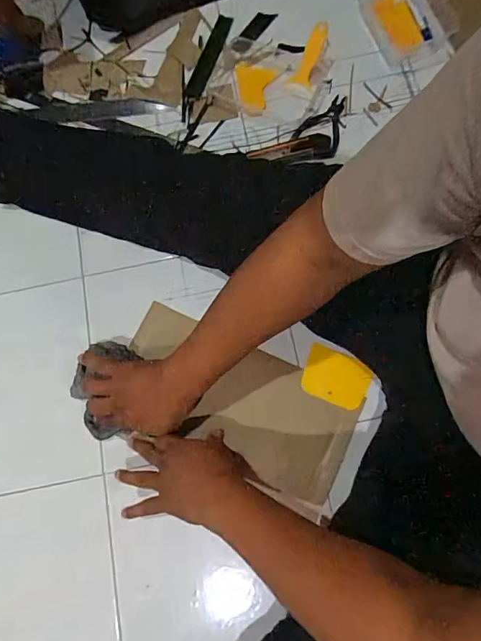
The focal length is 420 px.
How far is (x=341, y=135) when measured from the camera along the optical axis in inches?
26.32

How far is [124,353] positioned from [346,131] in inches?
19.26

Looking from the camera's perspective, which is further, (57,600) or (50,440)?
(50,440)

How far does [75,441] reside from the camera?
2.227ft

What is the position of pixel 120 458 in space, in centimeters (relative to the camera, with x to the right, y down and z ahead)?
(-16.6, 19.2, 58.5)

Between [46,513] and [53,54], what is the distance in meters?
0.760

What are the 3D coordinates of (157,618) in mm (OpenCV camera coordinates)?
(-106, 379, 534)

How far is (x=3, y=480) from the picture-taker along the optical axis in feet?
2.155

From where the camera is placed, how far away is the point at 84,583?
591 mm

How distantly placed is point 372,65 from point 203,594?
0.838 meters

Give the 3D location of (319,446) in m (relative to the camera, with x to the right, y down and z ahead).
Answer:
(0.110, 0.175, 0.577)

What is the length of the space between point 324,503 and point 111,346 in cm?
36.1

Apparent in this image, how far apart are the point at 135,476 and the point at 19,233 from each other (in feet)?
1.383

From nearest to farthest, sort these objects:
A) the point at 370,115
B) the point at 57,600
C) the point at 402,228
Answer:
the point at 402,228 → the point at 57,600 → the point at 370,115

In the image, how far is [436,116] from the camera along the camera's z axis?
276 mm

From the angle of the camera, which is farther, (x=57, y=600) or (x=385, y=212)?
(x=57, y=600)

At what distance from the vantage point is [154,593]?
542mm

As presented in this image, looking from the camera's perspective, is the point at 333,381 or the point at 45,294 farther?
the point at 45,294

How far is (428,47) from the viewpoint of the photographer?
0.687m

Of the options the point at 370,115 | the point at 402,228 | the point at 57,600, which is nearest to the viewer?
the point at 402,228

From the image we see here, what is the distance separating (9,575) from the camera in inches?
23.16

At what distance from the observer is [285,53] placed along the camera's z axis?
0.696m

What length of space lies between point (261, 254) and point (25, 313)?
1.463 feet
